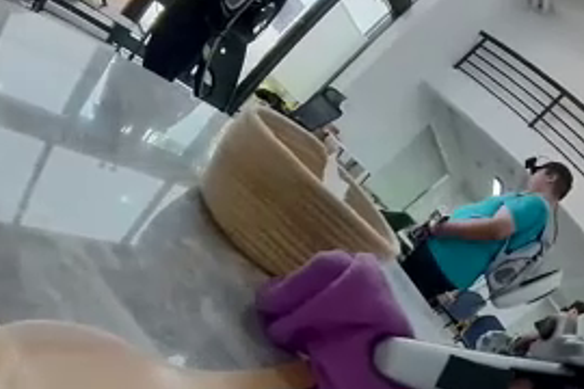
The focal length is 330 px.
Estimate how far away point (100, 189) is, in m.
0.203
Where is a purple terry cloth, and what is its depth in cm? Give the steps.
Position in the image: (332, 310)
Edge pixels: (311, 366), (405, 316)
Size in the image = √((405 - 311)² + (366 - 316)²) = 106 px
True size ≈ 6.7 cm
Depth = focal length × true size / size in the image = 330 × 6.7 / 106 = 20.9 cm
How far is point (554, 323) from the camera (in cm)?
17.5
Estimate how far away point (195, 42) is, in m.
1.400
